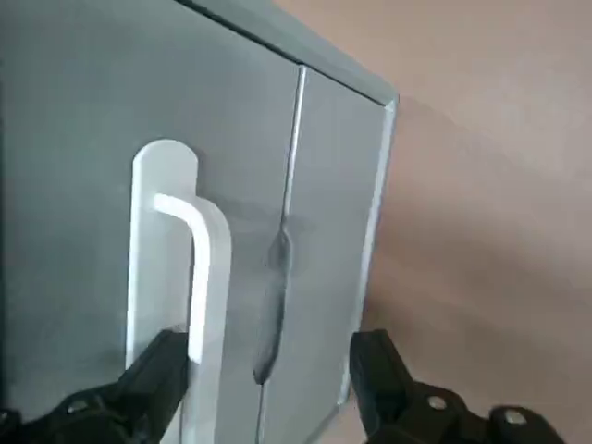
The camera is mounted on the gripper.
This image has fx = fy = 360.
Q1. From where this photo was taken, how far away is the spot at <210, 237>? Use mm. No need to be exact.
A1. About 133 mm.

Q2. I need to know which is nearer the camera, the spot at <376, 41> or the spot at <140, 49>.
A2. Going with the spot at <140, 49>.

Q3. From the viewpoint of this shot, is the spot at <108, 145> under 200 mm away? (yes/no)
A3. yes

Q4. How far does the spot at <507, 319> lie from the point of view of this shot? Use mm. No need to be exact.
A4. I'd estimate 312 mm.

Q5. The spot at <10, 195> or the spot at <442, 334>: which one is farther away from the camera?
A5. The spot at <442, 334>, it's more distant.

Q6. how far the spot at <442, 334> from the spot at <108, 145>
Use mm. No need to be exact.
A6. That's roughly 328 mm.

